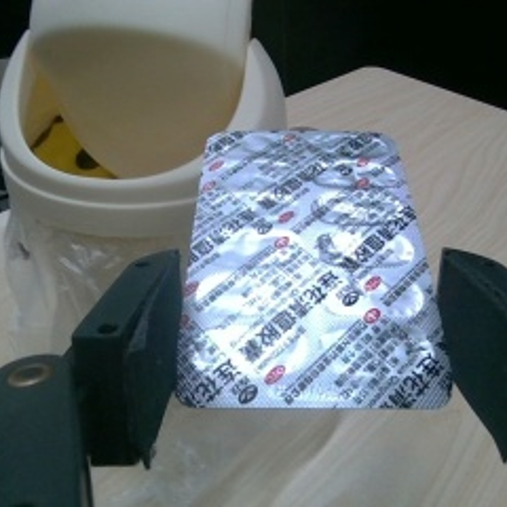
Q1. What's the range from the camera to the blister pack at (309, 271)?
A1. 102 mm

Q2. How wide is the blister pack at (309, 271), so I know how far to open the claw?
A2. 54 mm

